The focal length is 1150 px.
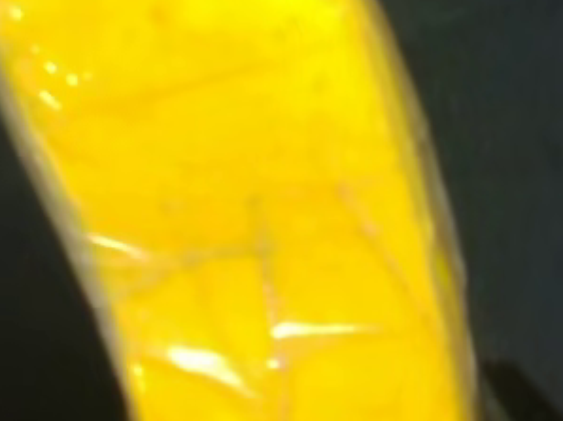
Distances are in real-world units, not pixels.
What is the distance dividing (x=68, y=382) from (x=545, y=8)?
176mm

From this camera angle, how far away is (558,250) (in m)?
0.335

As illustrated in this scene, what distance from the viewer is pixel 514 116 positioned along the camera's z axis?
1.084 ft

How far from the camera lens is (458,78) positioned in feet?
1.079

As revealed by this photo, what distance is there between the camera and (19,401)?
346mm

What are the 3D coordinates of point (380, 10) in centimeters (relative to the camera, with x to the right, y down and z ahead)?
(2.8, -5.7, 32.7)

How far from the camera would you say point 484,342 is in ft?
1.111

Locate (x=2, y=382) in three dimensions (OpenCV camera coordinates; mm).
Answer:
(-82, 51, 345)

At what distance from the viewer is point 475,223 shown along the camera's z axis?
0.334 meters

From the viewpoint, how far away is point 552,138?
13.03 inches

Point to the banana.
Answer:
(227, 148)

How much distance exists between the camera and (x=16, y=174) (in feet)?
1.105
